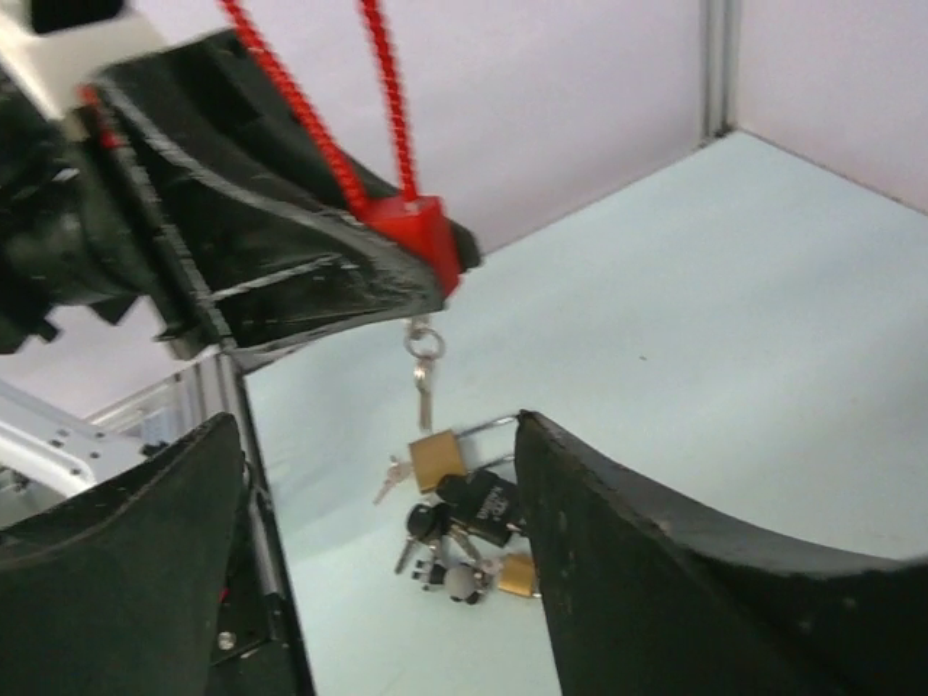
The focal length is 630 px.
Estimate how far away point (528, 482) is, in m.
0.135
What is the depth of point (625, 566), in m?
0.083
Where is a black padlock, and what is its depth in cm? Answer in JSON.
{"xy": [480, 493], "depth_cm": 52.9}
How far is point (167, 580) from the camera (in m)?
0.096
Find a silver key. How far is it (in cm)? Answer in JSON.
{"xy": [399, 470], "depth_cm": 60.3}
